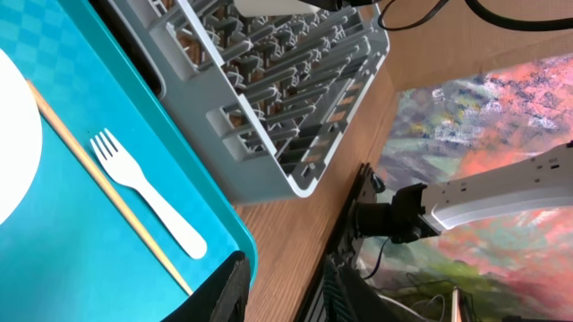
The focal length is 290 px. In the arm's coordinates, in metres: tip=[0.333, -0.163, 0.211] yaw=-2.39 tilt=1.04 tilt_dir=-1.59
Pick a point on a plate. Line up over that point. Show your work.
Plate: at (21, 123)
Spot straight below the gripper: (78, 237)
Error right in the picture ≈ -0.049 m
Error up in the picture ≈ 0.080 m
Picture right, in the arm's axes = (cos(yaw), sin(yaw)) = (cos(-2.39), sin(-2.39)) = (-0.731, -0.683)
Picture up, in the arm's axes = (-sin(yaw), cos(yaw)) = (0.683, -0.731)
Move = error right × picture right + error up × picture up = -0.049 × (-0.731, -0.683) + 0.080 × (0.683, -0.731) = (0.090, -0.025) m
Goal = tip + move = (0.333, -0.163) + (0.090, -0.025) = (0.423, -0.188) m
Length of the move = √(0.090² + (-0.025)²) = 0.093 m
Lined up before moving (within 0.02 m)? 0.093 ≥ 0.02, so no
